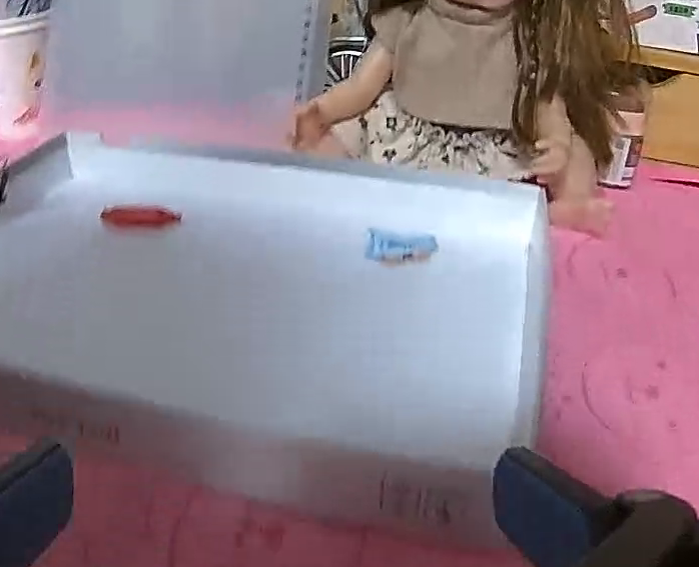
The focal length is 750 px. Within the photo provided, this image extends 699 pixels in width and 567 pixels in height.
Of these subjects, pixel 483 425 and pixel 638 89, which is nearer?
pixel 483 425

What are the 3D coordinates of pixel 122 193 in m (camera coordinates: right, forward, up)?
(-0.138, 0.438, 0.055)

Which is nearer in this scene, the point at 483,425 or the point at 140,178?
the point at 483,425

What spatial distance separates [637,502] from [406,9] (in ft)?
1.404

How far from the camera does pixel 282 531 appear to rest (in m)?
0.233

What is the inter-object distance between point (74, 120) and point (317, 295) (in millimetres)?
287

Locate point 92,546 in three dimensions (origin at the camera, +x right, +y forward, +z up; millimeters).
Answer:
(-82, 220, -85)

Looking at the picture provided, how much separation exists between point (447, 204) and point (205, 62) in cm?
21.2

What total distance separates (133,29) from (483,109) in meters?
0.258

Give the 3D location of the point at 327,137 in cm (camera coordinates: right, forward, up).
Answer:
(-1.4, 48.2, 9.6)

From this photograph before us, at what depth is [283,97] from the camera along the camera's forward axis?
19.52 inches

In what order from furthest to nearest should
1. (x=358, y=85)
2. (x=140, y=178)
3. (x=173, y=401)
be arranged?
(x=358, y=85) > (x=140, y=178) > (x=173, y=401)

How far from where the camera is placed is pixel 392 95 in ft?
1.648

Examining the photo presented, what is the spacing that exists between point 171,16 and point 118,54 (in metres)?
0.050

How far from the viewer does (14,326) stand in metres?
0.318

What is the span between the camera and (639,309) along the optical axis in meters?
0.361

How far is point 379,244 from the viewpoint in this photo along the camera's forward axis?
0.392 metres

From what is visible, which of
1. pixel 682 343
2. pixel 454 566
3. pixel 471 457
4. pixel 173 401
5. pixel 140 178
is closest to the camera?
pixel 454 566

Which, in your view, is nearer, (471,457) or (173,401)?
(471,457)

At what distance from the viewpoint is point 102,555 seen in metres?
0.218

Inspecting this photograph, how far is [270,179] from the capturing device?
43.1cm

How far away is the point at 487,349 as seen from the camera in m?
0.323

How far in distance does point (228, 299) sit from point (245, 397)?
0.072m
